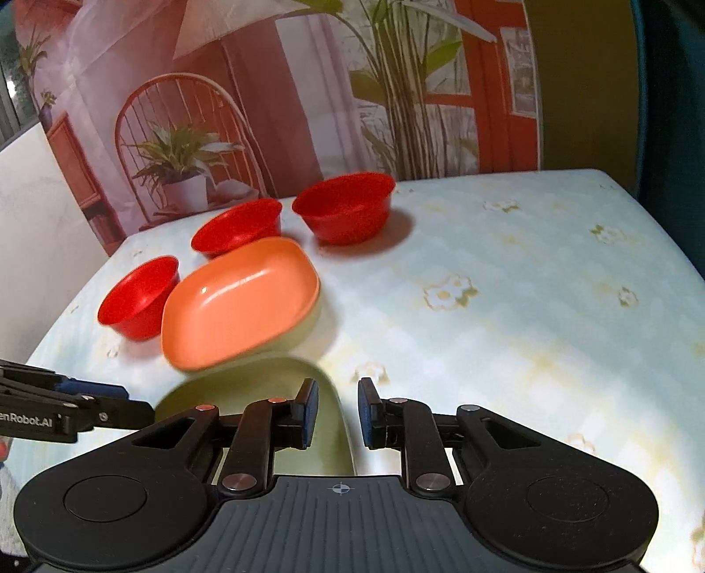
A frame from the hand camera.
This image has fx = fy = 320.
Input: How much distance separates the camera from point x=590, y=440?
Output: 0.148 m
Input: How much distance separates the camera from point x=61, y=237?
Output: 0.874 m
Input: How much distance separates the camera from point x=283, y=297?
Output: 0.311 m
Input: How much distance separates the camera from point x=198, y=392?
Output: 0.201 m
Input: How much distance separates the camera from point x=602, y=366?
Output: 0.179 m
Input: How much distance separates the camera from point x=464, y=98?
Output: 0.412 m
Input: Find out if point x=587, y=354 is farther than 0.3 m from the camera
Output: No
